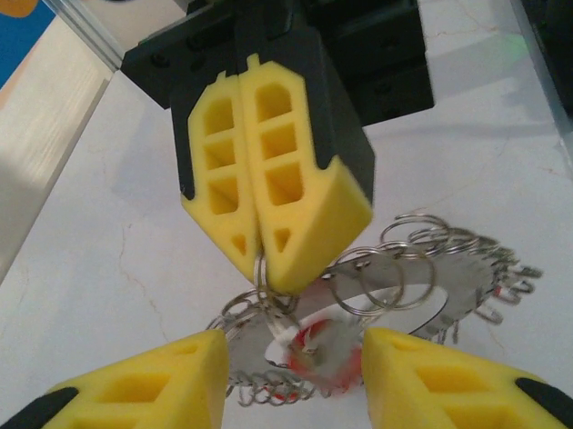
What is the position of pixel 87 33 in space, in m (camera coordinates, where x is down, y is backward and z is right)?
(-0.377, -0.735, -0.413)

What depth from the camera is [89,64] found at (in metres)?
0.75

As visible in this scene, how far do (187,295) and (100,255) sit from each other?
16.9cm

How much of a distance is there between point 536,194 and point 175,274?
13.75 inches

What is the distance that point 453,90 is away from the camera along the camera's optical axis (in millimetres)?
366

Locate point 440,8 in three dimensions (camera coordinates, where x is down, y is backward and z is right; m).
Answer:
(-0.256, -0.439, 0.192)

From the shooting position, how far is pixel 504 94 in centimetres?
33.8

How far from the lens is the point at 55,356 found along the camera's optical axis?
0.40 meters

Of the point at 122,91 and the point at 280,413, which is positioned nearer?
the point at 280,413

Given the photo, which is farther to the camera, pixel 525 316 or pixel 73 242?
pixel 73 242

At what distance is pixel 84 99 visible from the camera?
2.379 ft

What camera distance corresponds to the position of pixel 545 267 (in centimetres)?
25.3

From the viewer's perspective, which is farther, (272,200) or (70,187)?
(70,187)

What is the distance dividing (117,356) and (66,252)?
208 millimetres

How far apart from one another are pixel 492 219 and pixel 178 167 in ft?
0.87

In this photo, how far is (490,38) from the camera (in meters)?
0.38

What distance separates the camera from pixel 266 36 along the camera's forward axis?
10.2 centimetres

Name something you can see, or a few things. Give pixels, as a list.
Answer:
- keyring (456, 300)
- red key (328, 354)
